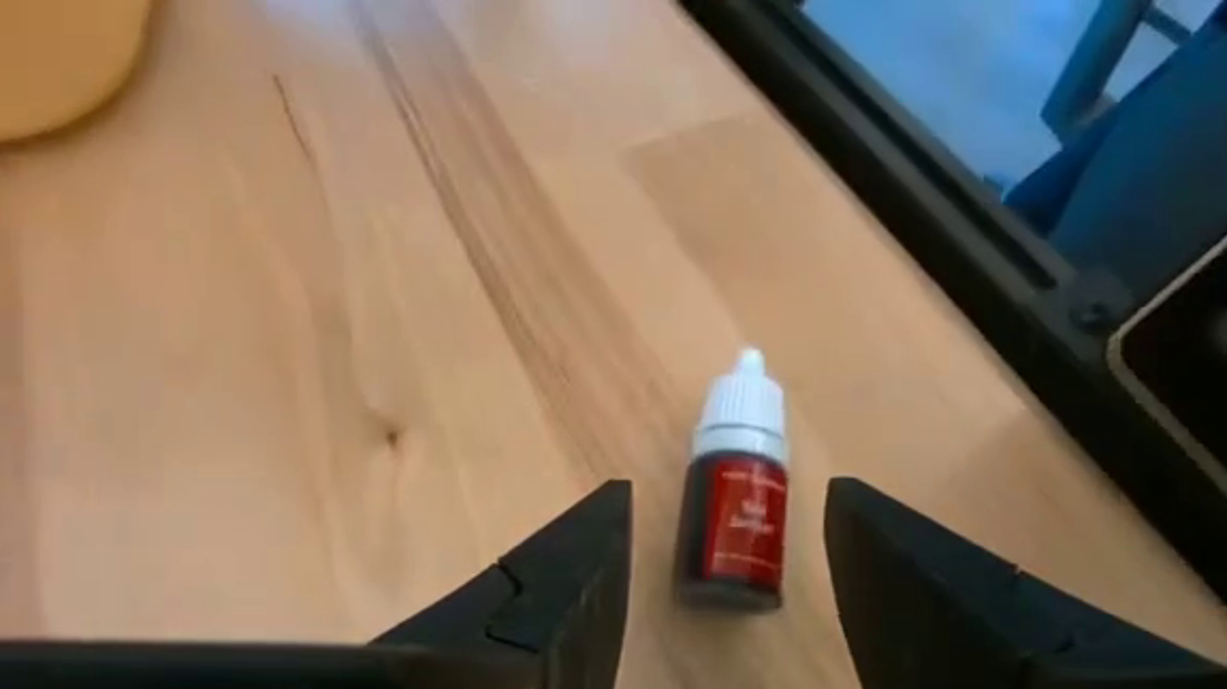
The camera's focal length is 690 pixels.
Side to side, the width of the small red-orange bottle at (730, 547) is about 18 mm.
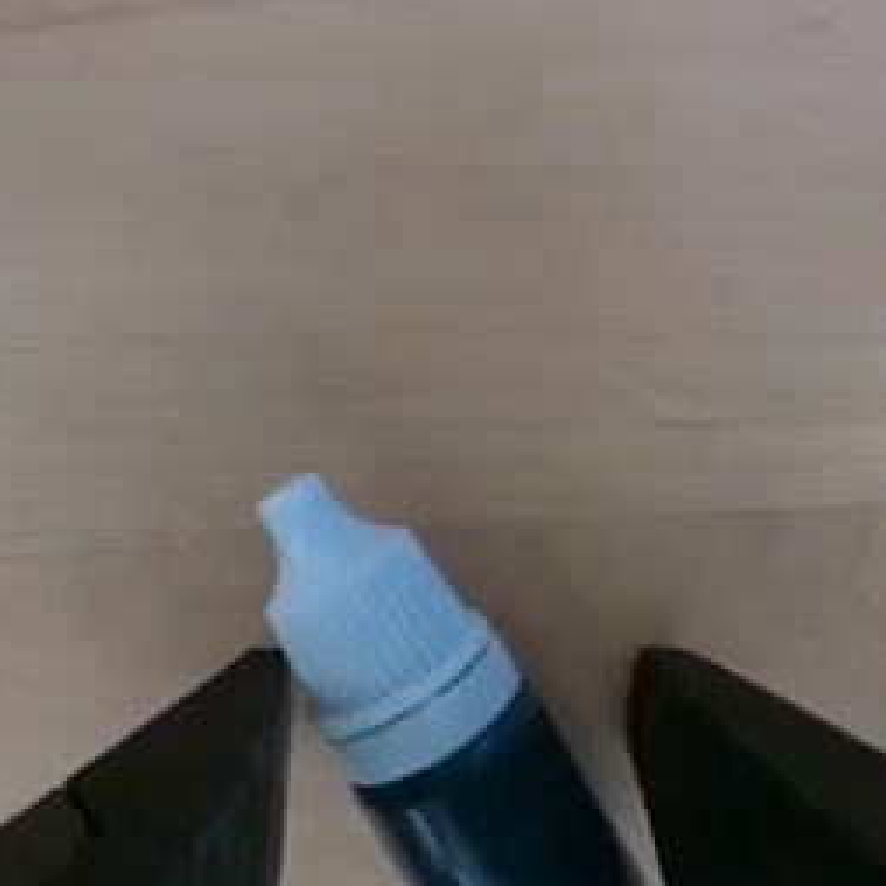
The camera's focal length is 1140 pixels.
Side to side, the width of the white cap at (400, 660) is about 16 mm.
